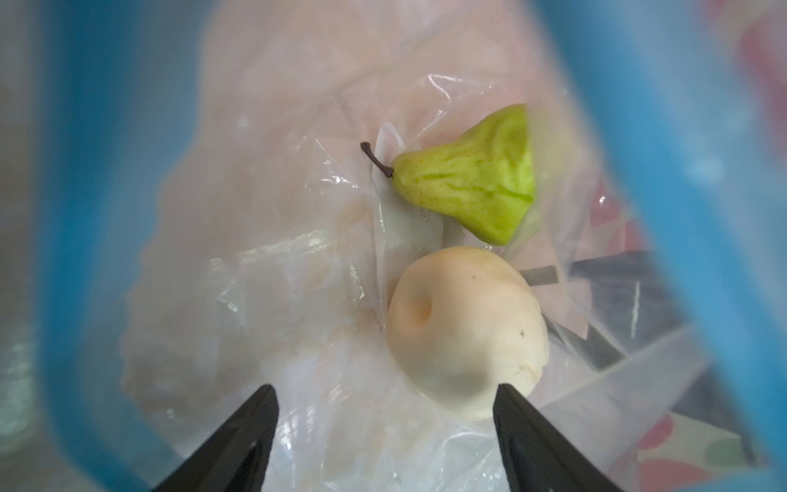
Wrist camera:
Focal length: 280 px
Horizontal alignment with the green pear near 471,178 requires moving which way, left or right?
Right.
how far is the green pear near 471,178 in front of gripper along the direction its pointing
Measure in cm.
6.5 centimetres.
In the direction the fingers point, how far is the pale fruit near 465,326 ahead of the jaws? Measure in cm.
2.1 centimetres.
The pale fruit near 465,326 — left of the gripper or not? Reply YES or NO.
NO.
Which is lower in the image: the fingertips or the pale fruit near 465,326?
The fingertips.
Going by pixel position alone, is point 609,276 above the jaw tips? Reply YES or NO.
YES.
